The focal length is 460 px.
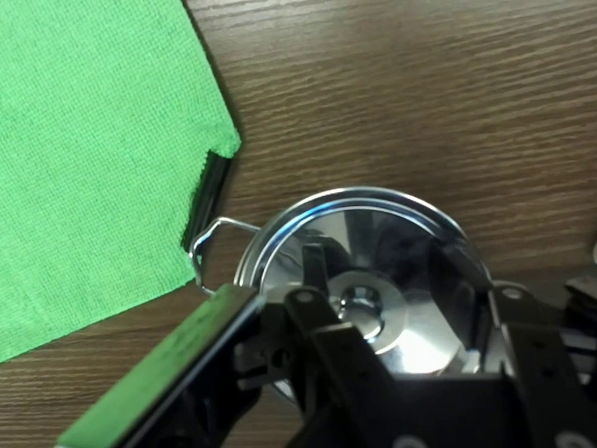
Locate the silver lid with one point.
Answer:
(372,274)

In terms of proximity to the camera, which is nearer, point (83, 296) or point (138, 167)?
point (138, 167)

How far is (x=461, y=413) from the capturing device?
0.085 m

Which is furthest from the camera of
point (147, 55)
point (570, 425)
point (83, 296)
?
point (83, 296)

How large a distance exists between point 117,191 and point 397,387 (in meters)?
0.188

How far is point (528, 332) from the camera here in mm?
101

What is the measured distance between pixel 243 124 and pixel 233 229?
0.166 ft

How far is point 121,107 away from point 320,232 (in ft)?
0.372

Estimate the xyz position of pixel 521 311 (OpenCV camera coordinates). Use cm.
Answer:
(6.1, 2.4, 12.3)

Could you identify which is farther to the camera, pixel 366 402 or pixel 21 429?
pixel 21 429

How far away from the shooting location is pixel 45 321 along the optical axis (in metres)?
0.257

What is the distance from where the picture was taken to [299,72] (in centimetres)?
19.8

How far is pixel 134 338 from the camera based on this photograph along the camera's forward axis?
25.2cm

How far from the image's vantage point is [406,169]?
0.651 ft

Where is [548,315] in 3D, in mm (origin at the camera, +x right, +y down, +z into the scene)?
(65, 24, 118)

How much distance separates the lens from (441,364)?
0.189 metres

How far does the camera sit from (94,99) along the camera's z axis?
21.9cm

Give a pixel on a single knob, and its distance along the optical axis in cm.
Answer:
[362,309], 18.7 cm

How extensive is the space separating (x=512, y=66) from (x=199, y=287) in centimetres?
17.5
